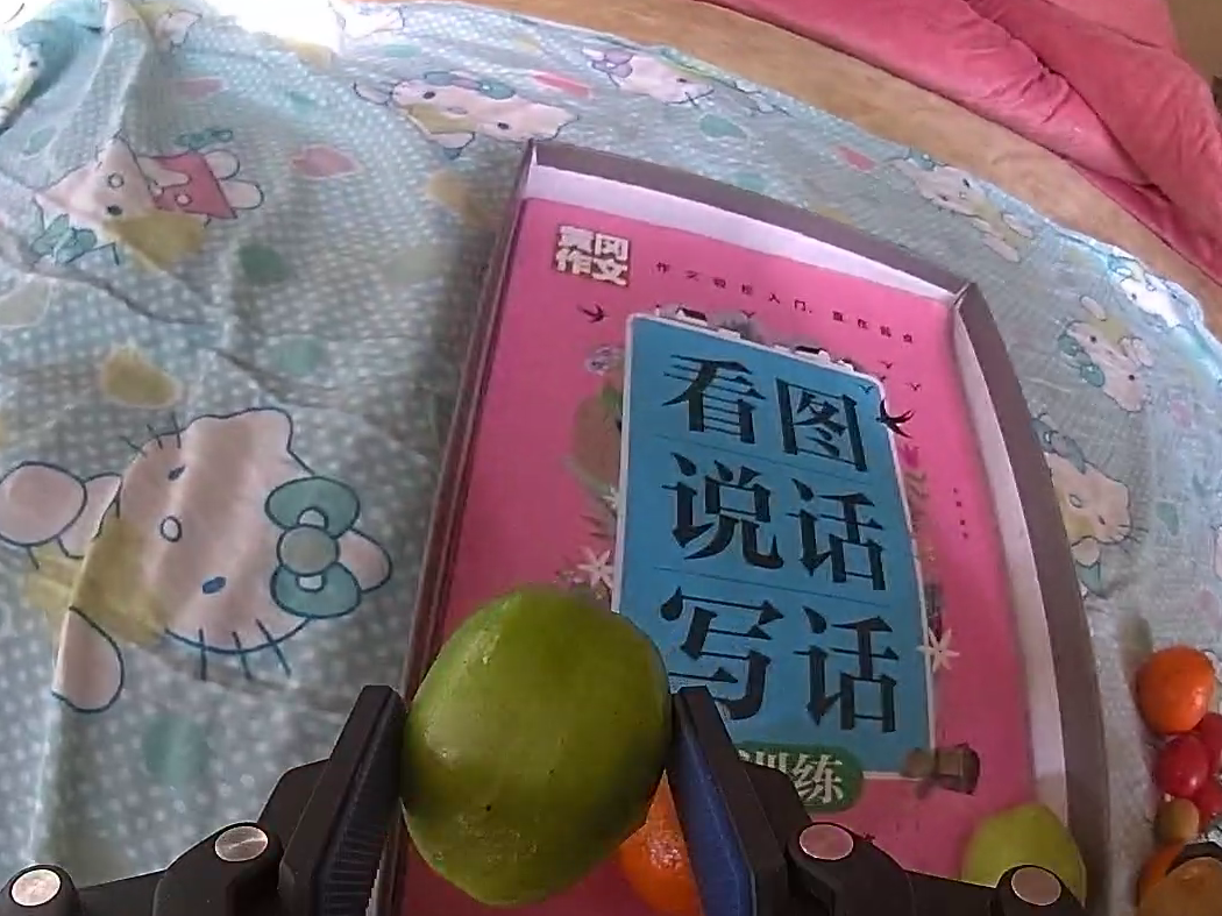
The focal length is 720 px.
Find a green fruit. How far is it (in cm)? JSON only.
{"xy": [533, 745], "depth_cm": 10.1}
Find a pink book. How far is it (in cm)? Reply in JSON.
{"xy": [740, 420], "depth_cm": 25.2}
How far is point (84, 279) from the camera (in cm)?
21.7
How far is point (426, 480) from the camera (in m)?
0.214
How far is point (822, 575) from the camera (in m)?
0.225
